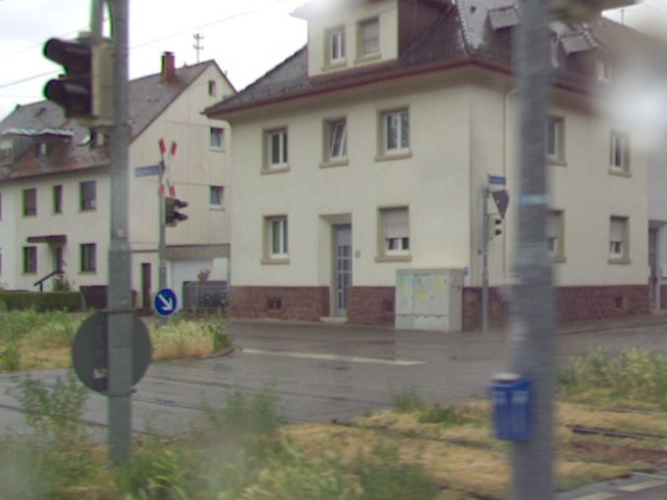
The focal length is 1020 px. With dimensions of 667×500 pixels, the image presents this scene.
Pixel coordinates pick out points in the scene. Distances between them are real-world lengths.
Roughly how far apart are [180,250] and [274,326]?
17.1 metres

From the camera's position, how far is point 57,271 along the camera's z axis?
5160cm

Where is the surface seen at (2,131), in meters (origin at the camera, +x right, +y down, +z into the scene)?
(-19.09, -6.72, 63.71)

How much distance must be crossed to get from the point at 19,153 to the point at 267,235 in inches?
1065

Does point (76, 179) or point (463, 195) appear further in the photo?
point (76, 179)

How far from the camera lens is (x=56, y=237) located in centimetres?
5121

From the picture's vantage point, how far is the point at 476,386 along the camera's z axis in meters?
13.9

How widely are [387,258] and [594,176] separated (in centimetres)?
728

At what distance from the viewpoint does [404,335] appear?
2736 centimetres

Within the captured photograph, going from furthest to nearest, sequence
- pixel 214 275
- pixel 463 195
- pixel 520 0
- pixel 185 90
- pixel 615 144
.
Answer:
1. pixel 185 90
2. pixel 214 275
3. pixel 615 144
4. pixel 463 195
5. pixel 520 0

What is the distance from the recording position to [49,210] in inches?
2038

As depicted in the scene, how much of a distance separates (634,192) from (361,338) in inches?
467

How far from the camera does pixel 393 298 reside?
28.7 meters

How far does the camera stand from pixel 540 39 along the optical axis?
3233 millimetres

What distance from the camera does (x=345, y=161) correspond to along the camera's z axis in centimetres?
3048

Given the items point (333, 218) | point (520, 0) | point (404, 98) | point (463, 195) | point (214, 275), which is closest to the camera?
point (520, 0)

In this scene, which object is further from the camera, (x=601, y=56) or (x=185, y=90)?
(x=185, y=90)

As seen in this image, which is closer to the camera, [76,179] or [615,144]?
[615,144]

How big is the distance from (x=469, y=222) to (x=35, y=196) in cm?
3182

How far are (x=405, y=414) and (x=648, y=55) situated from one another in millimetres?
34451

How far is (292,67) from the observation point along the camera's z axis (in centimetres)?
3437

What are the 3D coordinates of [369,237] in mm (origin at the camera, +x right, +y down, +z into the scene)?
(1097, -367, 29479)

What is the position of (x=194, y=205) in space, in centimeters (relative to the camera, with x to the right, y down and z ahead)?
(-633, -205, 4953)
